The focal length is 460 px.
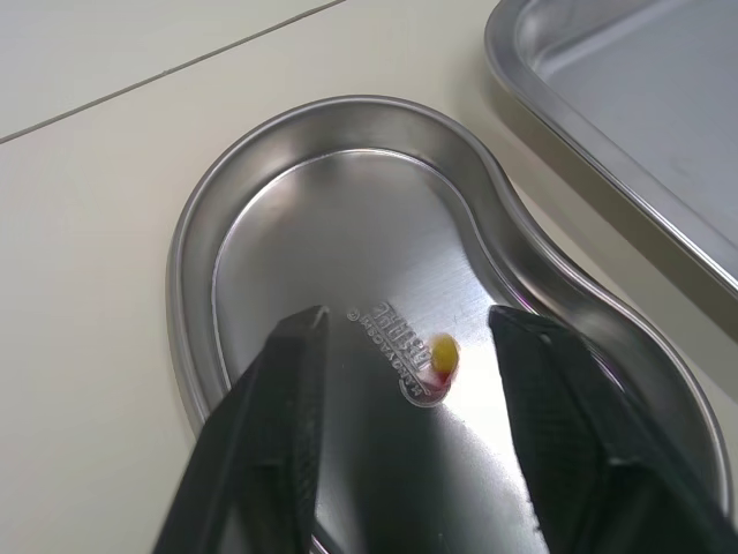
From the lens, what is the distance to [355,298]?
0.15 meters

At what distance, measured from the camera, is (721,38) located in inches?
7.96

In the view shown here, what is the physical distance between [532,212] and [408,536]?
11.4cm

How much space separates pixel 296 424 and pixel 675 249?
0.469 feet

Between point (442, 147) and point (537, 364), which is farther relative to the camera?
point (442, 147)

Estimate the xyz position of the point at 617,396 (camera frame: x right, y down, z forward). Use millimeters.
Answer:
(34, 16, 63)

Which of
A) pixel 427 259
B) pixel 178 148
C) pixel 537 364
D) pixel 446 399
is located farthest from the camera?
pixel 178 148

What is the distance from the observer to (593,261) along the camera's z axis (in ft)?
0.51

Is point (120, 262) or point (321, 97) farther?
point (321, 97)

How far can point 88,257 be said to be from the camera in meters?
0.17

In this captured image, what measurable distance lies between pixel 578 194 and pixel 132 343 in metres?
0.17

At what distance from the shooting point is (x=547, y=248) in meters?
0.13

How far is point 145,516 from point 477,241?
13.1 cm

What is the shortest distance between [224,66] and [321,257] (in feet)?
0.39

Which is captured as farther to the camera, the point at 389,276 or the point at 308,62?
the point at 308,62

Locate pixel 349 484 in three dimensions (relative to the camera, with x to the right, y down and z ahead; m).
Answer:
(-0.006, 0.057, 0.126)

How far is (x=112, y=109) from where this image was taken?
20.4 cm

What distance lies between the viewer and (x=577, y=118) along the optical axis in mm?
156

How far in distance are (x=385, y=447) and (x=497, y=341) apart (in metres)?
0.05

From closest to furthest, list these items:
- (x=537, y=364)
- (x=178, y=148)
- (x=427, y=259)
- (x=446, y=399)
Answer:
(x=537, y=364)
(x=446, y=399)
(x=427, y=259)
(x=178, y=148)

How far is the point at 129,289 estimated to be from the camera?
158 millimetres

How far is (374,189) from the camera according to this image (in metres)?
0.17

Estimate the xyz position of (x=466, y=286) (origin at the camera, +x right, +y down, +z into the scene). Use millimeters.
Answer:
(32, 3, 151)
